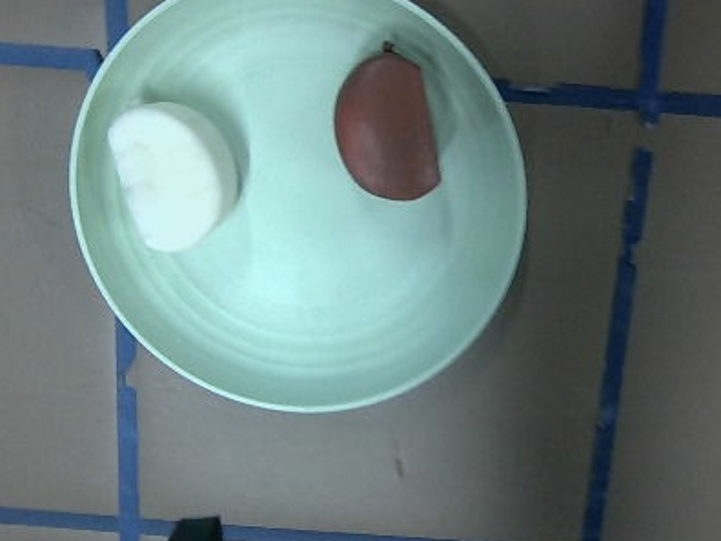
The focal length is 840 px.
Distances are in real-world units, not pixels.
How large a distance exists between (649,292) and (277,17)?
0.709ft

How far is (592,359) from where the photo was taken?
41.5 cm

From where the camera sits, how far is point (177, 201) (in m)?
0.358

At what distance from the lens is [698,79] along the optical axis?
0.370 metres

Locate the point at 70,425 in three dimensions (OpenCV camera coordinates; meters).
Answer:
(-0.147, 0.078, 0.442)

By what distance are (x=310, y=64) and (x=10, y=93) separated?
138 mm

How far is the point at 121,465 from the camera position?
1.468ft

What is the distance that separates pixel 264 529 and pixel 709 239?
0.270m

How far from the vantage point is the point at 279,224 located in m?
0.398

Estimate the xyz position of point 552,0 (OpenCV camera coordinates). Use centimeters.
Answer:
(8.5, -11.9, 36.3)

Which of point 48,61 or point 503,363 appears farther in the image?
point 503,363

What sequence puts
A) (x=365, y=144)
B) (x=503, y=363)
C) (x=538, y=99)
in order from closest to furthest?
(x=365, y=144) < (x=538, y=99) < (x=503, y=363)

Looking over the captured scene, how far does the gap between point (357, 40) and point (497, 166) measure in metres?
0.083

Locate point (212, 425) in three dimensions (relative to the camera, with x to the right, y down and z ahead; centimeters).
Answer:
(-7.5, 7.8, 43.8)

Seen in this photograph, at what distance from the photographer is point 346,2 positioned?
0.353 metres

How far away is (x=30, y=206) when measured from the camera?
40.7cm

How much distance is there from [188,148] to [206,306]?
8.7cm

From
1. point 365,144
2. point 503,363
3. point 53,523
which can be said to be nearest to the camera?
point 365,144

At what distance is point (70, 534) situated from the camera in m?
0.462

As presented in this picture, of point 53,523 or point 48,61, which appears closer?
point 48,61

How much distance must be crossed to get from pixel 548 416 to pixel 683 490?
8.3cm

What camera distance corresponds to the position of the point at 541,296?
40.7 cm
